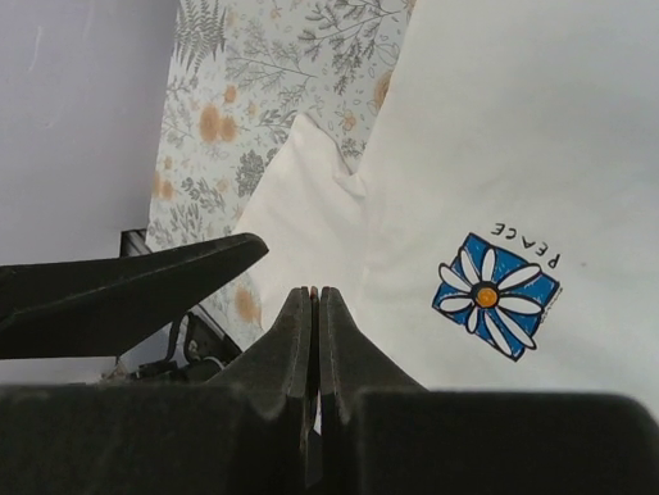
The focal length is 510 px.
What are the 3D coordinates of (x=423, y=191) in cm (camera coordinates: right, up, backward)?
(7.2, 4.3, -38.7)

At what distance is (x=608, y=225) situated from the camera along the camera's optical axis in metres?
0.30

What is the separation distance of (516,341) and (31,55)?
2.051 feet

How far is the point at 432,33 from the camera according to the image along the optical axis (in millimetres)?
366

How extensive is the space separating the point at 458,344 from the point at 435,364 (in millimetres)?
29

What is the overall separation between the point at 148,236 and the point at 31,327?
25.27 inches

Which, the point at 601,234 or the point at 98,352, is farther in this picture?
the point at 601,234

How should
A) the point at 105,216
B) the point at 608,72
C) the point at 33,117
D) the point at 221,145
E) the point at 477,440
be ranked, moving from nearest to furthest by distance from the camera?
1. the point at 477,440
2. the point at 608,72
3. the point at 221,145
4. the point at 33,117
5. the point at 105,216

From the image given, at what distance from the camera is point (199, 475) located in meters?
0.03

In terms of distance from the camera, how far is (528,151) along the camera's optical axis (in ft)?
1.07

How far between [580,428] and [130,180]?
2.638ft

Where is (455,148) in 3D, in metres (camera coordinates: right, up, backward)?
(0.091, 0.072, -0.363)

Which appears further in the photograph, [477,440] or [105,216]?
[105,216]

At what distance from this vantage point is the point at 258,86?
0.52 metres

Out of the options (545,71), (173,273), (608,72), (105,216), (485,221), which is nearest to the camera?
(173,273)

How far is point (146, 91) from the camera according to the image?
71.1 centimetres

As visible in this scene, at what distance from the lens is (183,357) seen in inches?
27.40

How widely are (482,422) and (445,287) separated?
1.166 ft

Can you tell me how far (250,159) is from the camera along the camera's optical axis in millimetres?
547

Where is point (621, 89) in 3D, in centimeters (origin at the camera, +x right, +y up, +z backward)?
(16.6, 9.0, -28.5)

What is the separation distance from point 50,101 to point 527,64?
58.4 centimetres

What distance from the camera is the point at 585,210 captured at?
30.6 cm

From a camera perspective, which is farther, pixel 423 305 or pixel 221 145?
pixel 221 145
